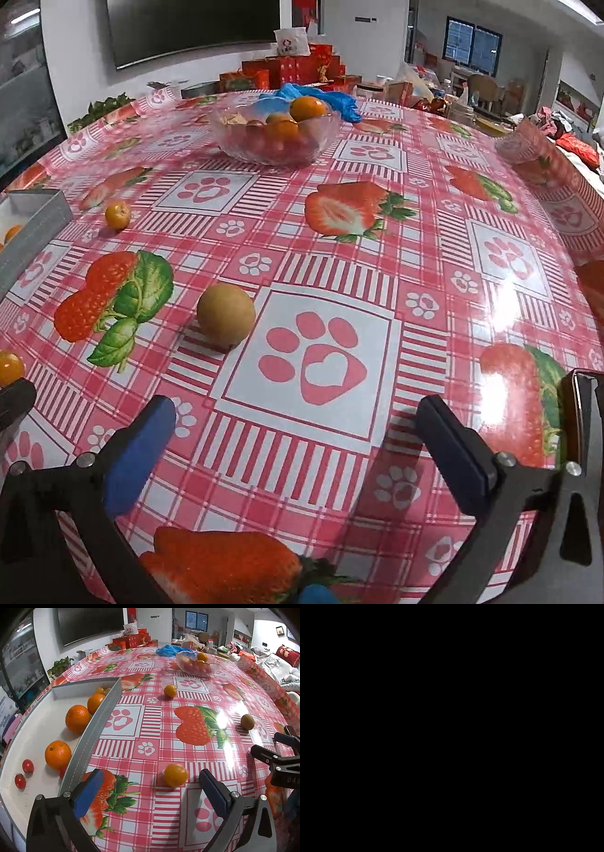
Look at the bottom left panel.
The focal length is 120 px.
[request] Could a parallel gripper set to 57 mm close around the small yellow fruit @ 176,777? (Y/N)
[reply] Y
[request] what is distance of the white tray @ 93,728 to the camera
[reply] Its depth is about 126 mm.
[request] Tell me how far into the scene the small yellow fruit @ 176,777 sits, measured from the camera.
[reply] It's 99 mm away.
